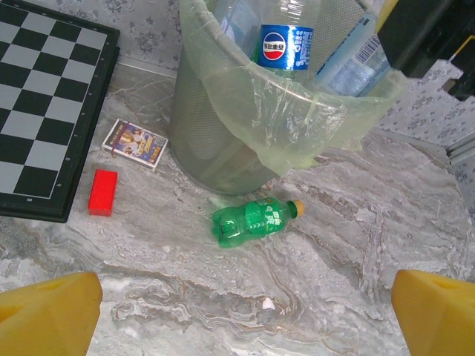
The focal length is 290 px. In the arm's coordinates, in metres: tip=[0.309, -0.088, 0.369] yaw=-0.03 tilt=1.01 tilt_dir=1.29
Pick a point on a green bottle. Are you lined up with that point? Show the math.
Green bottle: at (252, 220)
Spot straight below the gripper: (144, 329)
Error right in the image ~ 0.130 m
Error up in the image ~ 0.149 m
Image right, in the arm's axes = (cos(yaw), sin(yaw)) = (cos(-0.03), sin(-0.03)) = (1.000, -0.030)
Image up, in the arm's axes = (-sin(yaw), cos(yaw)) = (0.030, 1.000)
Move = error right * image right + error up * image up = 0.130 * (1.000, -0.030) + 0.149 * (0.030, 1.000) = (0.134, 0.145) m
Target = tip + move = (0.309, -0.088) + (0.134, 0.145) = (0.443, 0.057) m
Distance to move = sqrt(0.134**2 + 0.145**2) = 0.197 m
Lined up (within 0.02 m)? 0.197 >= 0.02, so no
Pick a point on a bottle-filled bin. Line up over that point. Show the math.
Bottle-filled bin: at (200, 126)
Spot straight below the gripper: (144, 329)
Error right in the image ~ 0.019 m
Error up in the image ~ 0.227 m
Image right, in the arm's axes = (cos(yaw), sin(yaw)) = (cos(-0.03), sin(-0.03)) = (1.000, -0.030)
Image up, in the arm's axes = (-sin(yaw), cos(yaw)) = (0.030, 1.000)
Move = error right * image right + error up * image up = 0.019 * (1.000, -0.030) + 0.227 * (0.030, 1.000) = (0.026, 0.226) m
Target = tip + move = (0.309, -0.088) + (0.026, 0.226) = (0.335, 0.138) m
Distance to move = sqrt(0.026**2 + 0.226**2) = 0.227 m
Already lined up (within 0.02 m)? 0.227 >= 0.02, so no
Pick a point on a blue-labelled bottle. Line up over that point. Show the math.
Blue-labelled bottle: at (286, 46)
Spot straight below the gripper: (144, 329)
Error right in the image ~ 0.075 m
Error up in the image ~ 0.253 m
Image right, in the arm's axes = (cos(yaw), sin(yaw)) = (cos(-0.03), sin(-0.03)) = (1.000, -0.030)
Image up, in the arm's axes = (-sin(yaw), cos(yaw)) = (0.030, 1.000)
Move = error right * image right + error up * image up = 0.075 * (1.000, -0.030) + 0.253 * (0.030, 1.000) = (0.083, 0.251) m
Target = tip + move = (0.309, -0.088) + (0.083, 0.251) = (0.392, 0.163) m
Distance to move = sqrt(0.083**2 + 0.251**2) = 0.264 m
Already lined up (within 0.02 m)? 0.264 >= 0.02, so no
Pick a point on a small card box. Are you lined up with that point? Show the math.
Small card box: at (134, 144)
Spot straight below the gripper: (144, 329)
Error right in the image ~ -0.060 m
Error up in the image ~ 0.263 m
Image right, in the arm's axes = (cos(yaw), sin(yaw)) = (cos(-0.03), sin(-0.03)) = (1.000, -0.030)
Image up, in the arm's axes = (-sin(yaw), cos(yaw)) = (0.030, 1.000)
Move = error right * image right + error up * image up = -0.060 * (1.000, -0.030) + 0.263 * (0.030, 1.000) = (-0.052, 0.265) m
Target = tip + move = (0.309, -0.088) + (-0.052, 0.265) = (0.257, 0.177) m
Distance to move = sqrt((-0.052)**2 + 0.265**2) = 0.270 m
Lined up (within 0.02 m)? 0.270 >= 0.02, so no
